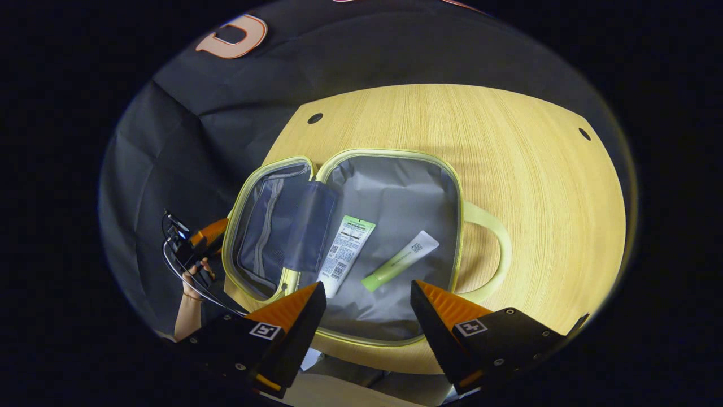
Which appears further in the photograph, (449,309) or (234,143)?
(234,143)

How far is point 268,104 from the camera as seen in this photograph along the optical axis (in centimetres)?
51.8

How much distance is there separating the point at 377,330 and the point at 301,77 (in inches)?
29.63

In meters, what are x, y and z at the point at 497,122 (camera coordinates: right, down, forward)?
(0.305, -0.219, 0.277)

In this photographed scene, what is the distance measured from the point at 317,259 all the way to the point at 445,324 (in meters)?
0.227

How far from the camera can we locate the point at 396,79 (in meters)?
0.395

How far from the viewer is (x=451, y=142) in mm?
304

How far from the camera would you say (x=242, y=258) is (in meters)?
0.342

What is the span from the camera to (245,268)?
0.322 meters

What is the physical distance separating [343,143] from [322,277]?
33.7 cm

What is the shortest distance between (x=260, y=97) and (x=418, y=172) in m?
0.640

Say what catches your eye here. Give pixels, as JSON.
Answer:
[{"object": "wooden table", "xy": [536, 186]}]

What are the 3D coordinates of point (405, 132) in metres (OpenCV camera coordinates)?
(0.095, -0.187, 0.354)

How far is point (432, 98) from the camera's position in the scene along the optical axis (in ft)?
1.199

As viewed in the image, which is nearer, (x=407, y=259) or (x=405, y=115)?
(x=407, y=259)

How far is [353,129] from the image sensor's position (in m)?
0.417

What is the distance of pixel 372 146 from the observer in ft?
1.221

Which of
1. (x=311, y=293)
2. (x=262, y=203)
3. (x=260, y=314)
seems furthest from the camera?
(x=262, y=203)
